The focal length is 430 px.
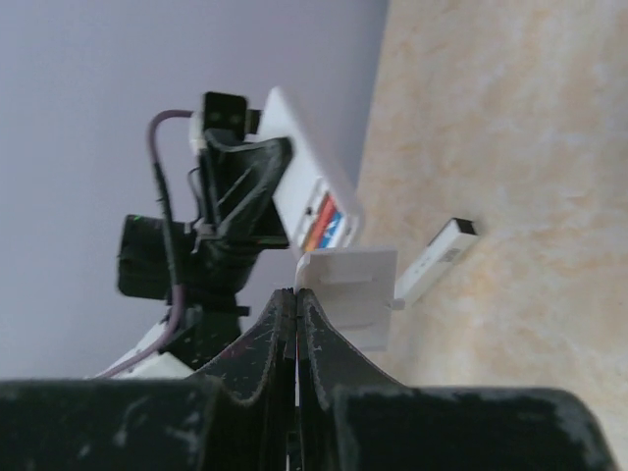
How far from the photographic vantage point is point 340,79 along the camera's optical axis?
823mm

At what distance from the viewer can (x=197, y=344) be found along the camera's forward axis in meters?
0.386

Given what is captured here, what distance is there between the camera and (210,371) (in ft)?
0.257

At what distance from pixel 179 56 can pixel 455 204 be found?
532 mm

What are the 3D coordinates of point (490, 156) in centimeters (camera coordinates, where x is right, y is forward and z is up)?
(19.4, 47.1, 8.7)

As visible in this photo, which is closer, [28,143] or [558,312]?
[558,312]

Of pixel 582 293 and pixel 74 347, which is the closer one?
pixel 582 293

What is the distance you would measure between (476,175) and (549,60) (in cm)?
13.4

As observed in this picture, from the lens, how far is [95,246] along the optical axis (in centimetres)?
71.7

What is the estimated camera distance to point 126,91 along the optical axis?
707mm

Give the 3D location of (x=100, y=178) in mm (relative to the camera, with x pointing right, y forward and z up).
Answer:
(-361, 708, 97)

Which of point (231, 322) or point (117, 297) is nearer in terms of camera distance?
point (231, 322)

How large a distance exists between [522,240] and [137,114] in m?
0.624

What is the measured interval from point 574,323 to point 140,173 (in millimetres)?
663

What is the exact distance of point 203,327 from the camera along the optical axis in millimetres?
381

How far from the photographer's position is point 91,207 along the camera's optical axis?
2.325 feet

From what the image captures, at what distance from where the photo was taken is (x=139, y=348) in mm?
415

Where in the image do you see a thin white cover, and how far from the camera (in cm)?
(353, 290), 14.8 cm
